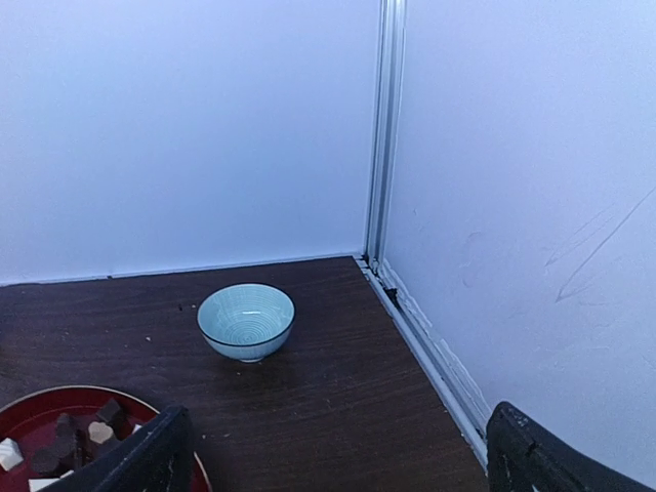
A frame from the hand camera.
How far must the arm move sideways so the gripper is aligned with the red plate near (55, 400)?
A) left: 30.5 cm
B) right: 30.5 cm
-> A) left: 30.5 cm
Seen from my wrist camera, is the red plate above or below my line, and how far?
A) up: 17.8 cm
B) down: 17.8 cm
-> B) down: 17.8 cm
